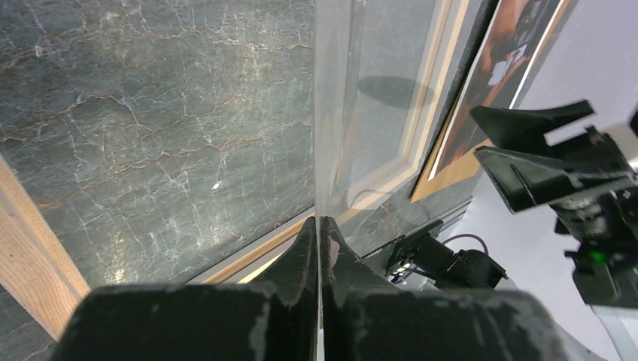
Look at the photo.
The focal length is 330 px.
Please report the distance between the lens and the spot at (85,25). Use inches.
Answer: It's about 4.6 inches away.
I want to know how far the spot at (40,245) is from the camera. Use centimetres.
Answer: 14.2 centimetres or so.
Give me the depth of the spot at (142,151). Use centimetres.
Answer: Around 15.7 centimetres.
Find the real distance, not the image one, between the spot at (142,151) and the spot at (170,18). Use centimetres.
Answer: Straight line: 6.3 centimetres.
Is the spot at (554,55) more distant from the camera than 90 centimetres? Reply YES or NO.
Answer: NO
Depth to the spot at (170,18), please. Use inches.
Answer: Its depth is about 5.4 inches.
